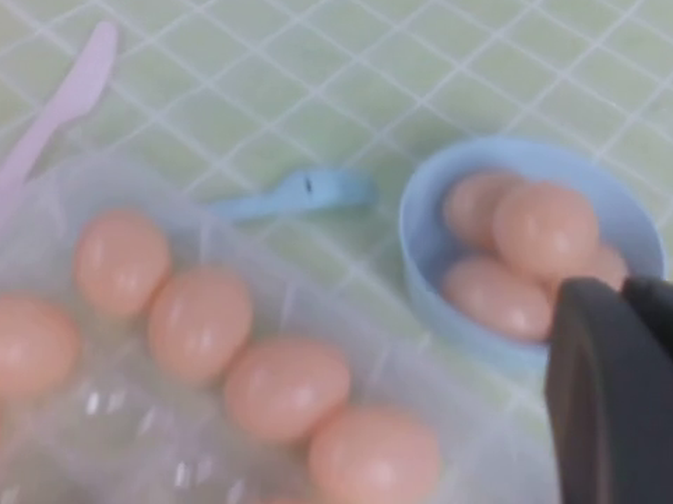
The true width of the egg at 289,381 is 5.2 cm.
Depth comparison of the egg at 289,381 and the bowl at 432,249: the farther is the bowl.
